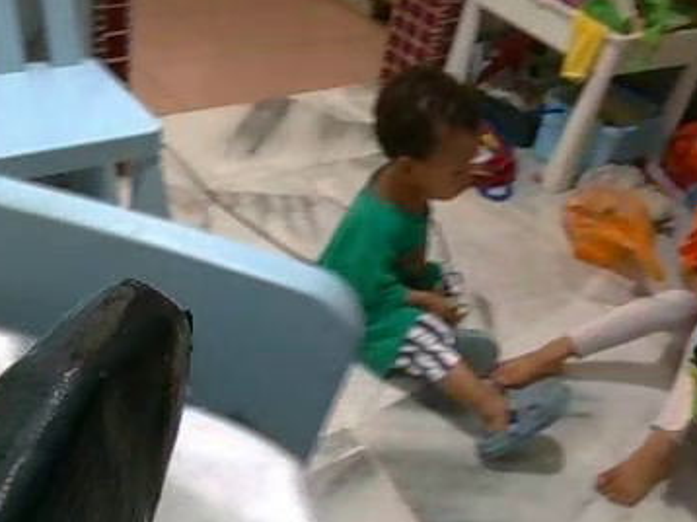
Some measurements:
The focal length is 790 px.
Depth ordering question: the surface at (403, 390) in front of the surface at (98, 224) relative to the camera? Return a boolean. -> False
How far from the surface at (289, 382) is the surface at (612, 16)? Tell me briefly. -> Around 1.342 metres, point to point.
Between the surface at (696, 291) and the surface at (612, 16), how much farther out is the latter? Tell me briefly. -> Depth difference is 0.320 metres.
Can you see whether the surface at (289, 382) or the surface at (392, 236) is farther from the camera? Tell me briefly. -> The farther one is the surface at (392, 236).
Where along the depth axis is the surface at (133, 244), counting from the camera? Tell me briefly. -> About 0.361 metres.
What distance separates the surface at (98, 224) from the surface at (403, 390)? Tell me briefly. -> My estimate is 0.878 metres.
